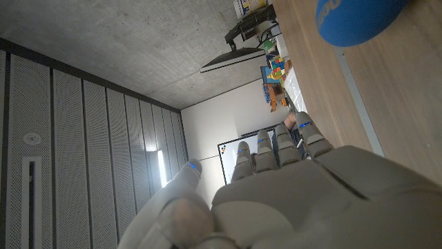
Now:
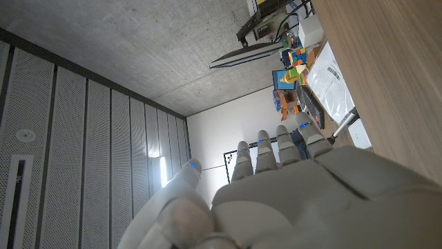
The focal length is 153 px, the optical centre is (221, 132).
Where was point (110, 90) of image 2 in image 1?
[105, 89]
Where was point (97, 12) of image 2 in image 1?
[90, 18]
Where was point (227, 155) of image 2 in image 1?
[221, 146]
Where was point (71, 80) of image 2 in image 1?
[67, 82]
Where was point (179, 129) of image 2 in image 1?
[174, 123]
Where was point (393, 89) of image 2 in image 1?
[321, 114]
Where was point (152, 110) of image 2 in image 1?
[147, 105]
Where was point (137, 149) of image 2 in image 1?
[135, 145]
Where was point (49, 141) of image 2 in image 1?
[53, 142]
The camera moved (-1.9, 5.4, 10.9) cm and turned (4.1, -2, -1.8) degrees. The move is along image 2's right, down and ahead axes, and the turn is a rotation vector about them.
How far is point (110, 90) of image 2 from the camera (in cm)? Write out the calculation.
Same point in image 1: (105, 89)
Lens distortion: small
Corrected for the turn = (105, 89) rotated by (-4.1, 2, 1.8) degrees = (116, 98)
Parallax in y = 98 - 90 = 8 px, too small to triangulate
Estimated depth ~ 147.5 cm
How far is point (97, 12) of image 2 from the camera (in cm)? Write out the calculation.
Same point in image 1: (90, 18)
Lens distortion: small, but non-square pixels can throw off triangulation
Estimated depth ~ 94.5 cm
